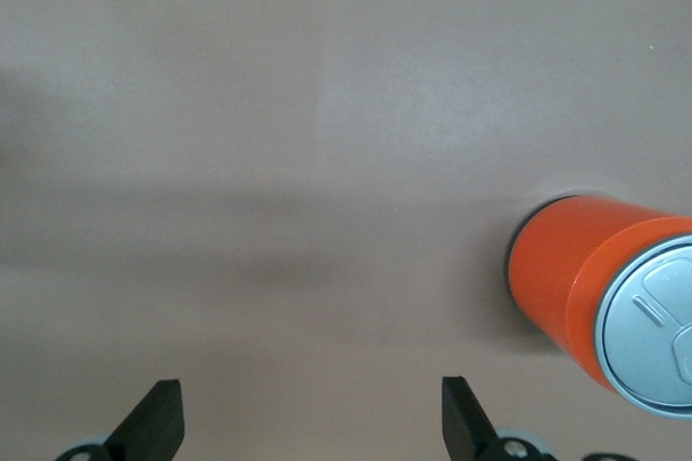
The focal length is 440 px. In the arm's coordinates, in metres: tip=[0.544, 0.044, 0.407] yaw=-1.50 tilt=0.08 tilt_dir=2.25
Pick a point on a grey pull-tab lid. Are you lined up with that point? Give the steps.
Grey pull-tab lid: pixel (649, 324)
Going straight down, the gripper lands at: (351, 218)
Gap right in the image ≈ 0.257 m
Gap up in the image ≈ -0.061 m
Image right, in the arm's axes = (cos(yaw), sin(yaw)) = (cos(-1.50), sin(-1.50)) = (0.071, -0.997)
Image up, in the arm's axes = (-sin(yaw), cos(yaw)) = (0.997, 0.071)
Move = gap right × image right + gap up × image up = 0.257 × (0.071, -0.997) + (-0.061) × (0.997, 0.071) = (-0.043, -0.261) m
Target = tip + move = (0.544, 0.044) + (-0.043, -0.261) = (0.501, -0.217) m
Distance to move = √((-0.043)² + (-0.261)²) = 0.265 m
Lined up (within 0.02 m)? 0.265 ≥ 0.02, so no
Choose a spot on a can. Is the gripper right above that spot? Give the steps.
Can: pixel (606, 272)
Going straight down, the gripper lands at: (351, 218)
Gap right in the image ≈ 0.225 m
Gap up in the image ≈ -0.019 m
Image right, in the arm's axes = (cos(yaw), sin(yaw)) = (cos(-1.50), sin(-1.50)) = (0.071, -0.997)
Image up, in the arm's axes = (-sin(yaw), cos(yaw)) = (0.997, 0.071)
Move = gap right × image right + gap up × image up = 0.225 × (0.071, -0.997) + (-0.019) × (0.997, 0.071) = (-0.003, -0.226) m
Target = tip + move = (0.544, 0.044) + (-0.003, -0.226) = (0.541, -0.182) m
Distance to move = √((-0.003)² + (-0.226)²) = 0.226 m
Lined up (within 0.02 m)? 0.226 ≥ 0.02, so no
